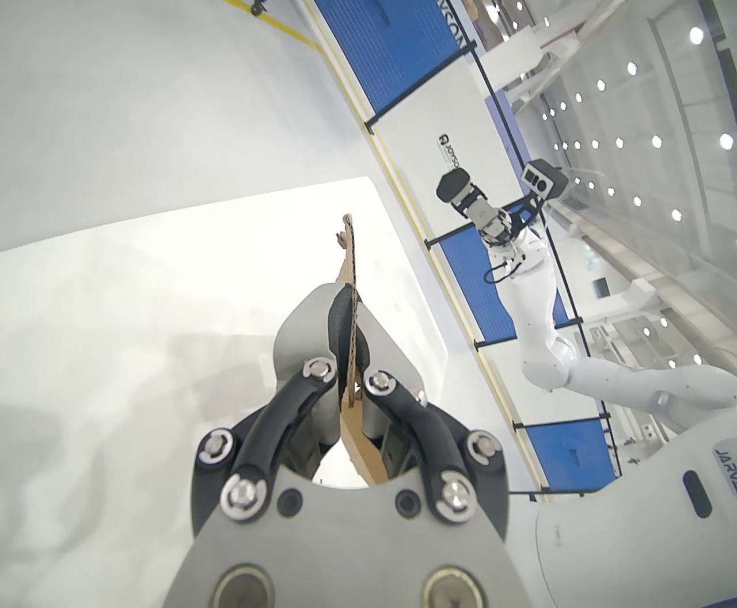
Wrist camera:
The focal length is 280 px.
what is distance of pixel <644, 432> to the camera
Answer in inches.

~152.7 inches

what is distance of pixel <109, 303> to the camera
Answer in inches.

~8.0 inches

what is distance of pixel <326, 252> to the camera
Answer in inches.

~18.9 inches

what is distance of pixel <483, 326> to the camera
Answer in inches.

~130.5 inches

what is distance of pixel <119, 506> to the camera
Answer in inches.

~6.7 inches

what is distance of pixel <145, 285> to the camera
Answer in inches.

~9.1 inches

